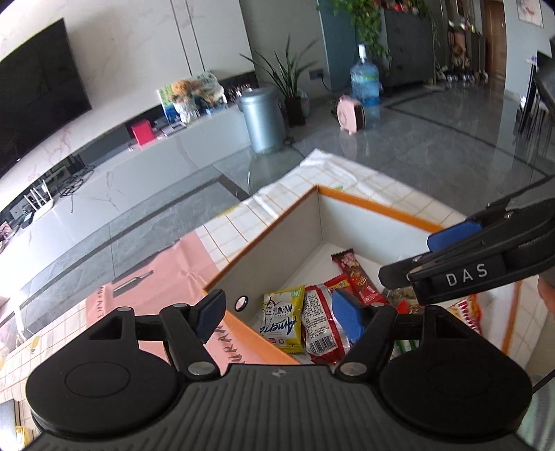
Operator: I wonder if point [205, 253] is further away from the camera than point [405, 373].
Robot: yep
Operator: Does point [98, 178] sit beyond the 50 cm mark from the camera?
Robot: yep
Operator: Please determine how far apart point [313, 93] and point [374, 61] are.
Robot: 72.6 cm
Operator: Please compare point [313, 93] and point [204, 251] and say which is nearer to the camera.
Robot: point [204, 251]
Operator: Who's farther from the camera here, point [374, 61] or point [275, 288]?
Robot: point [374, 61]
